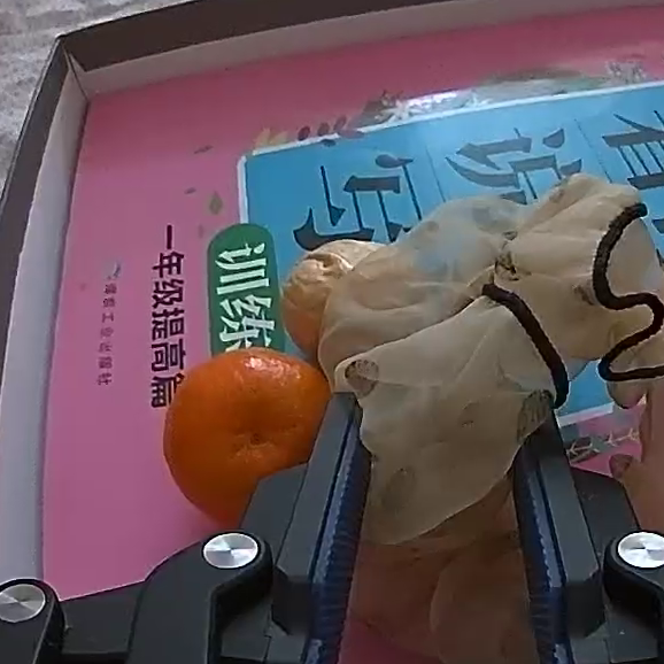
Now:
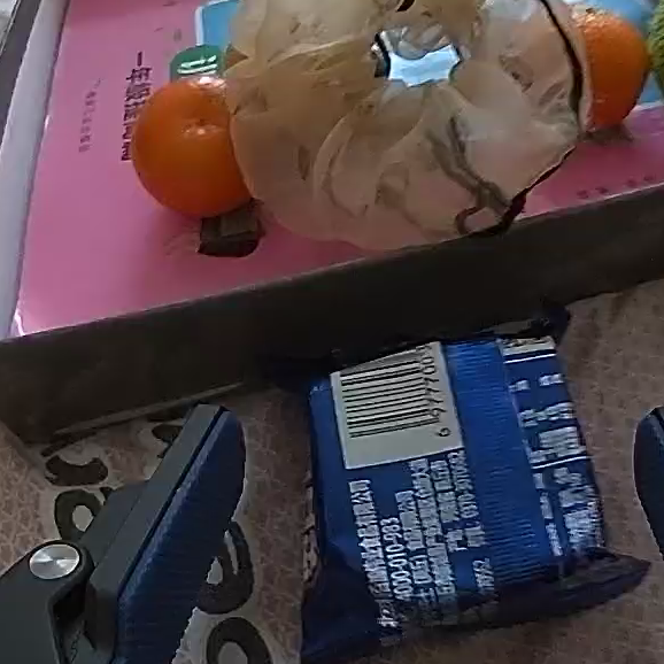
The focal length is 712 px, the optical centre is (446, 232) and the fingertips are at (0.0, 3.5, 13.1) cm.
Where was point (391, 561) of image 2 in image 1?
out of view
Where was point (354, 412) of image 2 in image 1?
out of view
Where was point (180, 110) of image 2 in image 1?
[229, 422]
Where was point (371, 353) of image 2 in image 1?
out of view
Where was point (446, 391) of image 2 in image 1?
out of view
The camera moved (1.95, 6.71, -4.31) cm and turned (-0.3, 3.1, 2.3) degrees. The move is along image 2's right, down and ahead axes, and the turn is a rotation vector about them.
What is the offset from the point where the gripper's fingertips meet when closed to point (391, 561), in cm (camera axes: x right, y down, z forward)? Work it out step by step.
In image 1: out of view, so can't triangulate
Depth ≈ 11.3 cm
Right of the camera ≈ -0.9 cm
Down from the camera ≈ 5.7 cm
Offset = (right, down, depth) - fingertips = (-0.9, 5.7, 11.3) - (0.0, 3.5, 13.1) = (-0.9, 2.2, -1.8) cm
Between the fingers? maybe
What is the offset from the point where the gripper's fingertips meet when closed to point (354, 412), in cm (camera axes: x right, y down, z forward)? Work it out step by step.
In image 1: out of view, so can't triangulate
Depth ≈ 12.7 cm
Right of the camera = (x - centre x) * depth / focal length = (354 - 446) * 12.7 / 712 = -1.6 cm
Down from the camera = (y - centre y) * depth / focal length = (412 - 232) * 12.7 / 712 = 3.2 cm
Offset = (right, down, depth) - fingertips = (-1.6, 3.2, 12.7) - (0.0, 3.5, 13.1) = (-1.6, -0.3, -0.4) cm
Between the fingers? yes
